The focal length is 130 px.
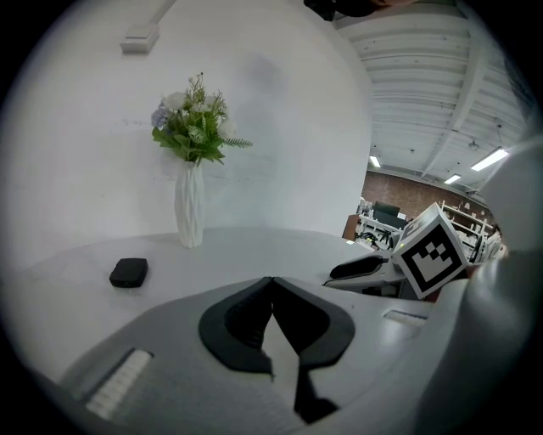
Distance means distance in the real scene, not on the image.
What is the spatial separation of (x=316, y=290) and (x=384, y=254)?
19.0 centimetres

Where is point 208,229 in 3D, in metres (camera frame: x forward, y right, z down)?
(0.411, -0.215, 0.044)

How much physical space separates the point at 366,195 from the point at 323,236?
5.184m

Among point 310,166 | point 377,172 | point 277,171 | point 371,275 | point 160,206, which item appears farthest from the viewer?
point 377,172

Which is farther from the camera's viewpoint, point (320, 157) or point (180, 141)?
point (320, 157)

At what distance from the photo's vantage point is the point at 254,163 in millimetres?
443

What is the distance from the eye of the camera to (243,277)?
0.248 metres

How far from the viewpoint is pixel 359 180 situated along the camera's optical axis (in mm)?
1175

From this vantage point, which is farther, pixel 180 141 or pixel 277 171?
pixel 277 171

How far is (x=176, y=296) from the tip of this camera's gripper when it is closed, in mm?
194

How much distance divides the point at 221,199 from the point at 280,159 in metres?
0.289

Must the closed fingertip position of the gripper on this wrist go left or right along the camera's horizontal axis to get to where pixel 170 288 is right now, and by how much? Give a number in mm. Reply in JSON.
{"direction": "left", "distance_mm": 188}

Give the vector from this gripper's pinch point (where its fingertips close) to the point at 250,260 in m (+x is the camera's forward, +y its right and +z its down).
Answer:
(0.197, -0.059, 0.055)

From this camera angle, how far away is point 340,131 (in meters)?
0.702

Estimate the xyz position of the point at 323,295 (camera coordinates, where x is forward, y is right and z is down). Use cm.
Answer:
(7.1, 3.4, 5.0)

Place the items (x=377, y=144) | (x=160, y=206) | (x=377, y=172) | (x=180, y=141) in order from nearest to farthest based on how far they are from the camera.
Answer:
(x=180, y=141)
(x=160, y=206)
(x=377, y=144)
(x=377, y=172)

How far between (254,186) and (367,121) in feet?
4.942

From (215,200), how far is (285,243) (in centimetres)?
27.5

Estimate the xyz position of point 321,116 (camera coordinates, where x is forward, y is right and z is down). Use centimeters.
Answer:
(55.7, 26.9, -53.9)

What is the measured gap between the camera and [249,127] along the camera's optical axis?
1.250 ft

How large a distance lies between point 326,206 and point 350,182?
0.448 meters

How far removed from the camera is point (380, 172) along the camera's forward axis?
3.764 metres

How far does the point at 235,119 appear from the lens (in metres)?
0.344

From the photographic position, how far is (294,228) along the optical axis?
709mm

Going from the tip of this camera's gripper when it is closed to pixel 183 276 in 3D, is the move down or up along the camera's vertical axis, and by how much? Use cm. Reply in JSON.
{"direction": "down", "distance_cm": 6.4}

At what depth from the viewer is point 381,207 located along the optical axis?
2612 millimetres

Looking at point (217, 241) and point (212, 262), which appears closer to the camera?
point (212, 262)
